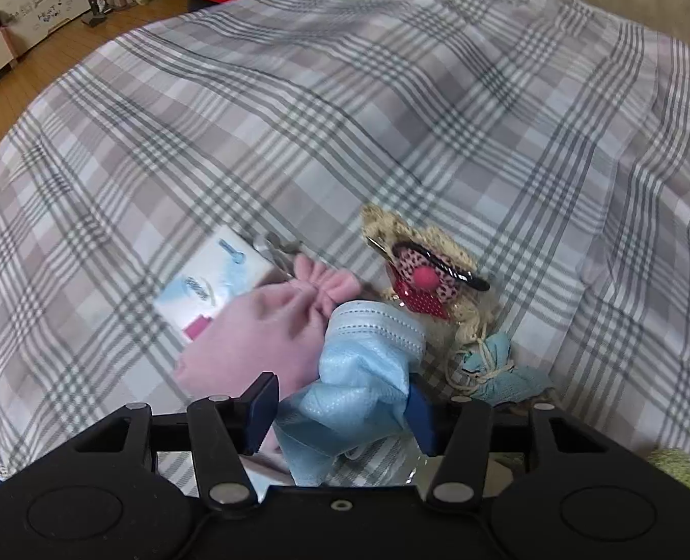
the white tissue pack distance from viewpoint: 22.0cm
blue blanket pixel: not in view
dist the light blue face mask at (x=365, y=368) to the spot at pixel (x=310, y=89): 23.7cm
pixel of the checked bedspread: (x=390, y=113)
